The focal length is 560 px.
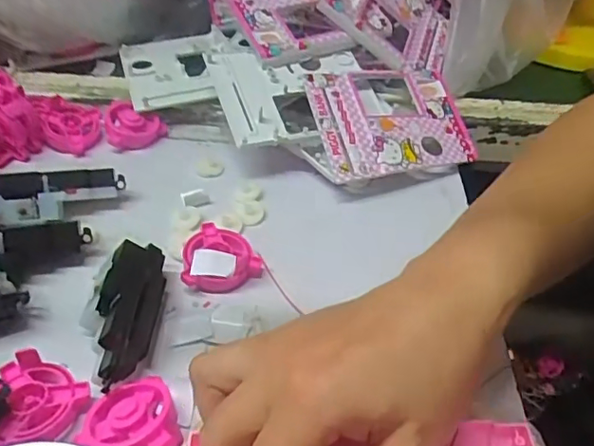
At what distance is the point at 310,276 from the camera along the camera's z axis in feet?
1.429

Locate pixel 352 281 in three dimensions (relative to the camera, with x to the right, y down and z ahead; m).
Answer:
(0.044, 0.046, 0.439)

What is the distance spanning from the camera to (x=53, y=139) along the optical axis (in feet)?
1.594

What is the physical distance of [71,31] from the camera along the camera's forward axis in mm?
570

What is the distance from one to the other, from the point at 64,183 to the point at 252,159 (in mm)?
158

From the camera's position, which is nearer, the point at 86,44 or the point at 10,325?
the point at 10,325

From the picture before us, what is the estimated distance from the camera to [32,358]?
31.5 cm

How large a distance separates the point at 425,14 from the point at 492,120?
0.501ft

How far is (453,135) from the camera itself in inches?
19.65

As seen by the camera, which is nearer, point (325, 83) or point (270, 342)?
point (270, 342)

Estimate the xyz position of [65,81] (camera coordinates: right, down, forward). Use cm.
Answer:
(-23.2, -14.2, 55.9)

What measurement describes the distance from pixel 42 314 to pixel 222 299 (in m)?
0.118

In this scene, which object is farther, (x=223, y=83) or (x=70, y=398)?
(x=223, y=83)

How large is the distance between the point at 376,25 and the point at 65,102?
306 millimetres

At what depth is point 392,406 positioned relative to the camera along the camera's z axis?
205 millimetres

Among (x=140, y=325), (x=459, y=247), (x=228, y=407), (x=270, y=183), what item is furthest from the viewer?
(x=270, y=183)

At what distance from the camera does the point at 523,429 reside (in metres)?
0.266

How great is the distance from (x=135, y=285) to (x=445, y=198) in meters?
0.258

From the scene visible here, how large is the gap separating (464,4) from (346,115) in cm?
18.6

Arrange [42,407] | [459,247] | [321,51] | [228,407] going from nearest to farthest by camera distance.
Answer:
[228,407] < [459,247] < [42,407] < [321,51]

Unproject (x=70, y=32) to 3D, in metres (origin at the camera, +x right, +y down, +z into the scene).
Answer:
(-0.232, -0.195, 0.571)

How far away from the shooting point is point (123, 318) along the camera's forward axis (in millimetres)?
341

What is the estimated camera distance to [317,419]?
0.204 m
